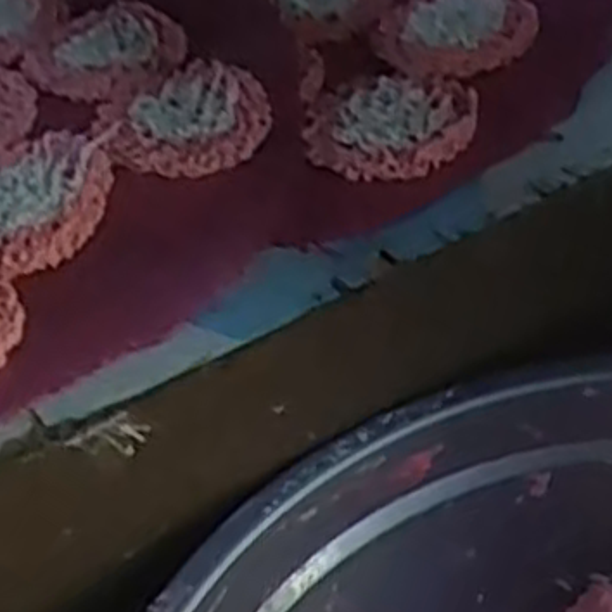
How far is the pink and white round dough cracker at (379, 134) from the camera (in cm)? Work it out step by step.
Edge pixels: (302, 128), (476, 127)
True span ≈ 7.7 cm
Apparent span = sqrt((476 - 302)^2 + (128 - 127)^2) = 174 px
Focal length ≈ 1150 px
Distance from the camera = focal length * true span / apparent span = 1150 * 7.7 / 174 = 50.9 cm
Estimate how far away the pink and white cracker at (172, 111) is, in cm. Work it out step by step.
Edge pixels: (113, 160), (262, 85)
True span ≈ 7.5 cm
Apparent span = sqrt((262 - 113)^2 + (160 - 85)^2) = 167 px
Distance from the camera = focal length * true span / apparent span = 1150 * 7.5 / 167 = 51.6 cm
